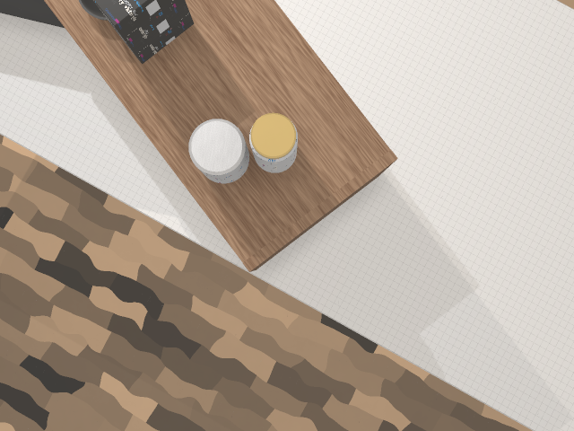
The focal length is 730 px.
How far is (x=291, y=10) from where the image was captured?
129.8 centimetres

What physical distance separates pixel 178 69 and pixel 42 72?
1.189 feet

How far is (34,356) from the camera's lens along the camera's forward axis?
213.3 centimetres

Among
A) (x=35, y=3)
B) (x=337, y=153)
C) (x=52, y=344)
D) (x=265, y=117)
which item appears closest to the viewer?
(x=265, y=117)

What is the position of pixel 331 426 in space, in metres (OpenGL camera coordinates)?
(0.129, -0.613, -2.121)

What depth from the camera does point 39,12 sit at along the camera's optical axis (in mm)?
1227

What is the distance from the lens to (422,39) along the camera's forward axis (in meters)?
1.29

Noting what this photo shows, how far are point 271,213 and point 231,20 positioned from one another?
28.9 cm

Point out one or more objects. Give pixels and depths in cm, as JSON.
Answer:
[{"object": "jar", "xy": [273, 142], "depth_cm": 90.9}]

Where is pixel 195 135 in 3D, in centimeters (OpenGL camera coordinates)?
(-11.8, 10.4, -94.2)

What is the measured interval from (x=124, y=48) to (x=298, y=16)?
0.37 m

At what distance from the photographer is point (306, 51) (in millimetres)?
1061

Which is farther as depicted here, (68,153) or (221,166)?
(68,153)

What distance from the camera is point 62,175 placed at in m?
2.17

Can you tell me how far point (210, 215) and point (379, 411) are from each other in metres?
1.28

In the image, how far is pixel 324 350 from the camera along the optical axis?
2134 millimetres

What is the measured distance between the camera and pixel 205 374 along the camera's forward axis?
2130 mm

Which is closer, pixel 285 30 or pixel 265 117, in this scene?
pixel 265 117
